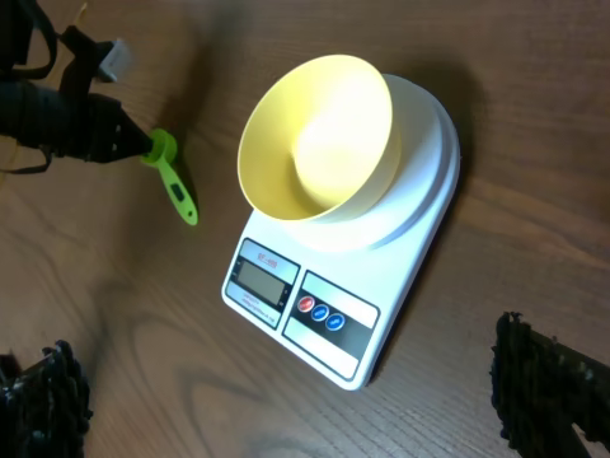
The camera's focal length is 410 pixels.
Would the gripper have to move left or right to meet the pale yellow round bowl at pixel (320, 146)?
right

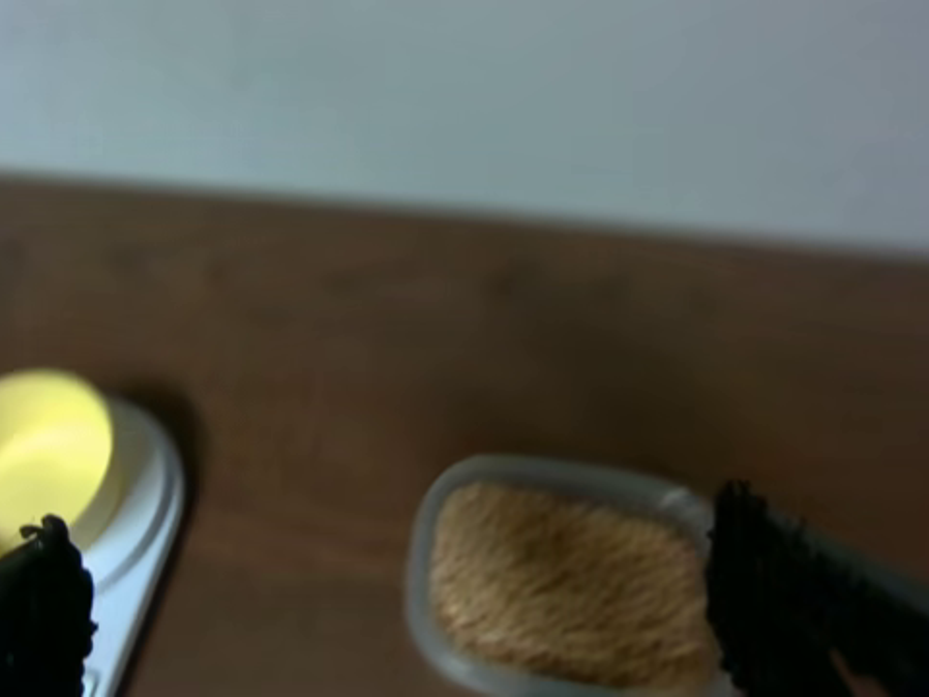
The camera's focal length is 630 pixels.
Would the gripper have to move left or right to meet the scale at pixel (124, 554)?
left

